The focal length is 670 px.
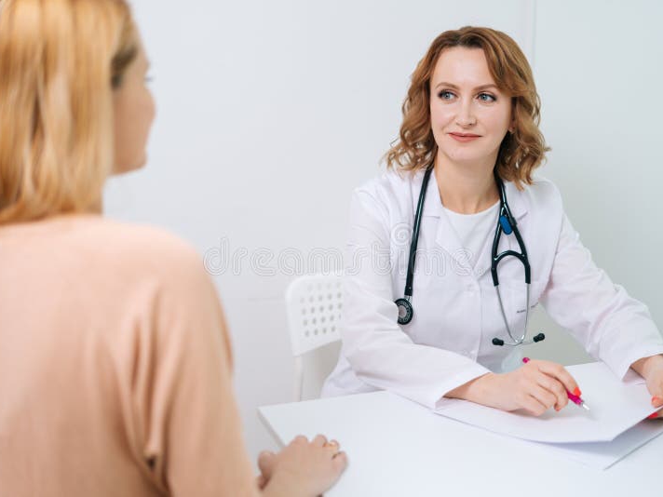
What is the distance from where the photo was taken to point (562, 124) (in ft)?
7.23

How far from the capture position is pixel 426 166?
1.65m

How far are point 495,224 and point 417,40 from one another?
2.35ft

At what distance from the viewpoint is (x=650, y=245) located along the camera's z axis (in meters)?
2.41

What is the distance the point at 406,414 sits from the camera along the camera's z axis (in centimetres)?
108

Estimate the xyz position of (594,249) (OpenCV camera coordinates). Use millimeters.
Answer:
(935, 5, 2347)

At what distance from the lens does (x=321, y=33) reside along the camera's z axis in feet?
6.18

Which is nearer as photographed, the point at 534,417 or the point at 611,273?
the point at 534,417

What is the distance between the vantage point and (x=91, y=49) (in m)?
0.57

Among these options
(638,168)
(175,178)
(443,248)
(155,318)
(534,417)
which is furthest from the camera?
(638,168)

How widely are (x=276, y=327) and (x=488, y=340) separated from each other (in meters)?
0.69

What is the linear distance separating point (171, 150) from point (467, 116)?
798 mm

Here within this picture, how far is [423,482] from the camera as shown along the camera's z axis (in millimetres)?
865

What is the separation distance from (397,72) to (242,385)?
1045 mm

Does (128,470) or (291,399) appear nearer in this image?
(128,470)

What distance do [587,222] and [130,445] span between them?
2061 mm

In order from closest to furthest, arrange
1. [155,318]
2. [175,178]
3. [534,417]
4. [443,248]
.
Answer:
1. [155,318]
2. [534,417]
3. [443,248]
4. [175,178]

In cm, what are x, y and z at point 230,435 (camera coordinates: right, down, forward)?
(-9, 17, 59)

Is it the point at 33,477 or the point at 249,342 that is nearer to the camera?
the point at 33,477

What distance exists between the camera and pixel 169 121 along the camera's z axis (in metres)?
1.79

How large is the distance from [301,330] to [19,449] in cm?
107

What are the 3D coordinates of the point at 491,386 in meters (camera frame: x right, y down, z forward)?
(0.26, 0.23, 1.10)

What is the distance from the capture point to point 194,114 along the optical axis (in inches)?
71.0
